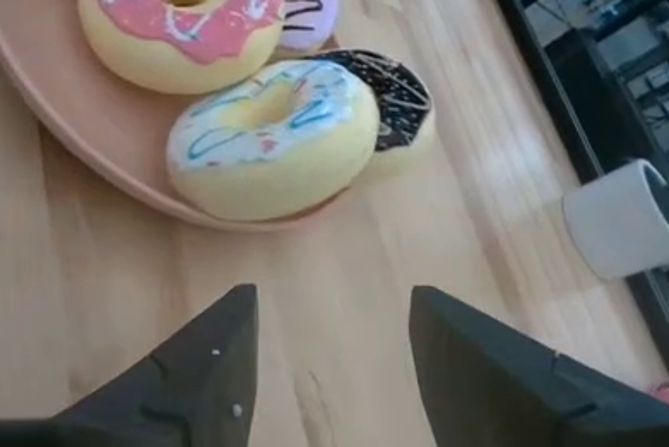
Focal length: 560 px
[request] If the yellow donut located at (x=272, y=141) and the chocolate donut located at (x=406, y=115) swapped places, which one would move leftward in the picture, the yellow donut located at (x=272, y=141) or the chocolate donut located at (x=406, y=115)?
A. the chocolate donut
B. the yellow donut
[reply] A. the chocolate donut
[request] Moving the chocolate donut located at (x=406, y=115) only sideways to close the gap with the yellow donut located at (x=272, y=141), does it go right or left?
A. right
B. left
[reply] B. left
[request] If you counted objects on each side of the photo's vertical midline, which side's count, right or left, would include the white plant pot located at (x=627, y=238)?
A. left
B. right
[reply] B. right
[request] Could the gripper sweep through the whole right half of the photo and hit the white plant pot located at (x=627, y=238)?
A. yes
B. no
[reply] A. yes
